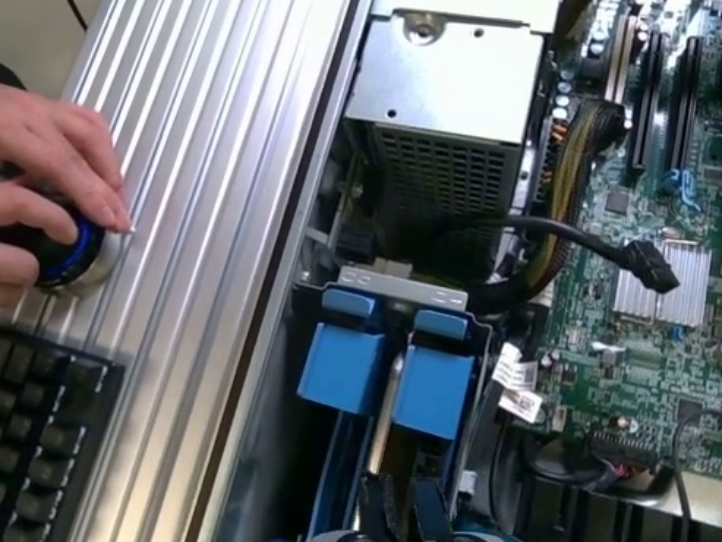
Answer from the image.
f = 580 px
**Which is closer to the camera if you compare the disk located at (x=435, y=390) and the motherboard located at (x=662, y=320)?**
disk

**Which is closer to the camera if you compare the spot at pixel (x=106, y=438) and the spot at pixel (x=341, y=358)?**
spot at pixel (x=341, y=358)

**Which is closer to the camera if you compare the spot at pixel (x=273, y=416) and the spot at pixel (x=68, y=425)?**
spot at pixel (x=273, y=416)

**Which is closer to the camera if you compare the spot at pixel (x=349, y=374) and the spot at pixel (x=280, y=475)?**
spot at pixel (x=349, y=374)

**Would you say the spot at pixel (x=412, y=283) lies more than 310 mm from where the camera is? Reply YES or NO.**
NO

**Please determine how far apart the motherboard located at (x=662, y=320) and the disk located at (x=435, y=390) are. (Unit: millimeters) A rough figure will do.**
176

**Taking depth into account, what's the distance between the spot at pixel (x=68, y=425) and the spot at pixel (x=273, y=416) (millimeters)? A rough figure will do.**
194

